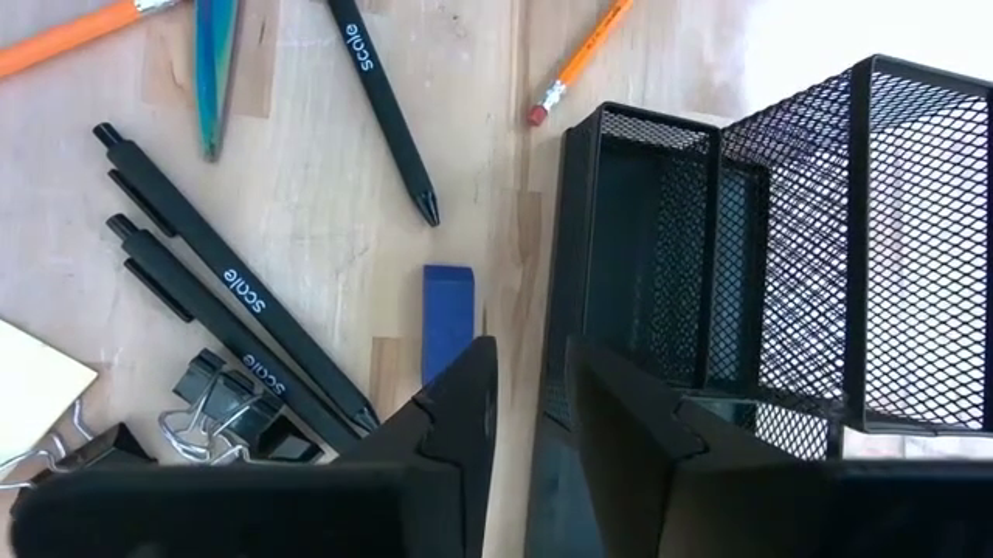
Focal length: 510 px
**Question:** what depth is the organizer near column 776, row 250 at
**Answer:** 21.8 centimeters.

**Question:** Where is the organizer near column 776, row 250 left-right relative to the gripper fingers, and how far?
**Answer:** 11.2 centimeters to the right.

